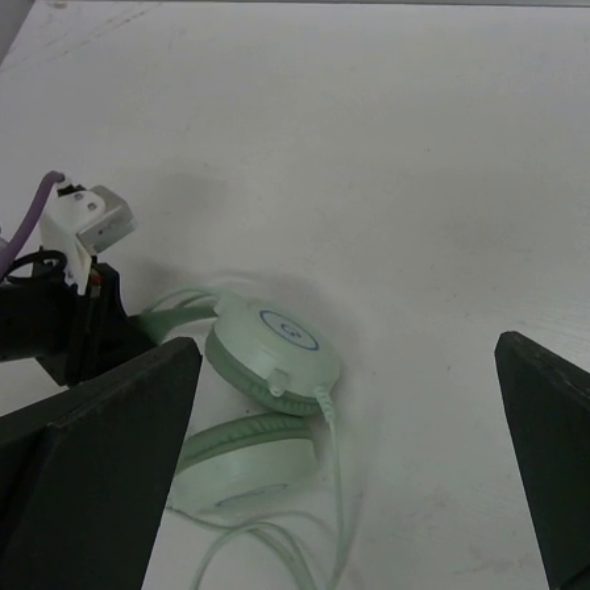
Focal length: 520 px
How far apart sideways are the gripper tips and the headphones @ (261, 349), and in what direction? Left: 0.066 m
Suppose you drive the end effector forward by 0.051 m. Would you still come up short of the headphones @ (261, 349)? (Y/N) Y
